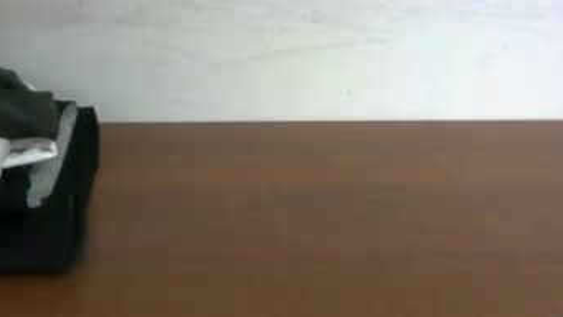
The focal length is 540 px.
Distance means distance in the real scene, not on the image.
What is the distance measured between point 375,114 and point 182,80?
0.23 meters

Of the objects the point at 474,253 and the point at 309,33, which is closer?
the point at 474,253

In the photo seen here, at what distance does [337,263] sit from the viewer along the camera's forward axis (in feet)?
1.31

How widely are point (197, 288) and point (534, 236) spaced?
0.27 m

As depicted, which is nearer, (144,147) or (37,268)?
(37,268)

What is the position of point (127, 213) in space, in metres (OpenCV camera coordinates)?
(-0.131, 0.047, 0.442)

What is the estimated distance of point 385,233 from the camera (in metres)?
0.44

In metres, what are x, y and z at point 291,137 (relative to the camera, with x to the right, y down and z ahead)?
(0.009, -0.022, 0.592)

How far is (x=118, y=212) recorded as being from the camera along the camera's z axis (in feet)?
1.46

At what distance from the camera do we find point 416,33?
0.61 meters

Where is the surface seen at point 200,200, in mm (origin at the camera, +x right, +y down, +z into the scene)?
(-72, 37, 468)

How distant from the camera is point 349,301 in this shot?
1.190 feet

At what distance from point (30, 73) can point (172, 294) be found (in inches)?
14.24

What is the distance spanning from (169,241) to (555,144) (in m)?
0.43

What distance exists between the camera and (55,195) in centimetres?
40.0

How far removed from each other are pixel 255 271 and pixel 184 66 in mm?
294

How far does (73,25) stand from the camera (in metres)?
0.56

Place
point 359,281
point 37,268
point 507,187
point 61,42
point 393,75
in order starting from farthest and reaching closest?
point 393,75
point 61,42
point 507,187
point 359,281
point 37,268

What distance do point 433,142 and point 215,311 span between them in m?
0.34

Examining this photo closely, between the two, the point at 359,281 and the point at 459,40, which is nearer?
the point at 359,281

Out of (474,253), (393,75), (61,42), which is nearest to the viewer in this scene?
(474,253)

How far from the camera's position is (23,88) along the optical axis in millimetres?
444

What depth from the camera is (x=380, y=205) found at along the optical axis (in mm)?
476
